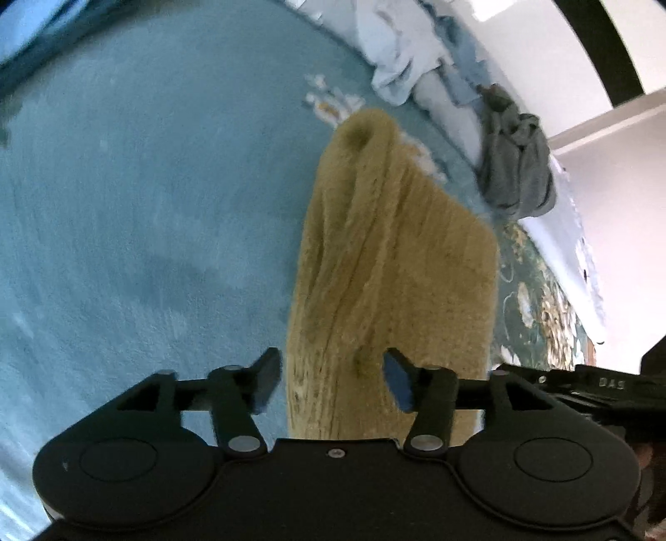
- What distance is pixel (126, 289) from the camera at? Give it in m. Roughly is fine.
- 0.15m
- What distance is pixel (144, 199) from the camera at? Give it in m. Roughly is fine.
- 0.17m
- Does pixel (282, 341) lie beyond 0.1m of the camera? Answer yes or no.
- yes
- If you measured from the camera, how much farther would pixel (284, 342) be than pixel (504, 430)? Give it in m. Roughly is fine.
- 0.15m
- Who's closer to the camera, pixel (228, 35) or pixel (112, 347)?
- pixel (112, 347)
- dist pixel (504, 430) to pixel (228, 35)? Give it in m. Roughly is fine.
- 0.39m
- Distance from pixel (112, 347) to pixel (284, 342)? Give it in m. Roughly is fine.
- 0.12m
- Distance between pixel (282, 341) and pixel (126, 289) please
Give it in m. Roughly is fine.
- 0.11m
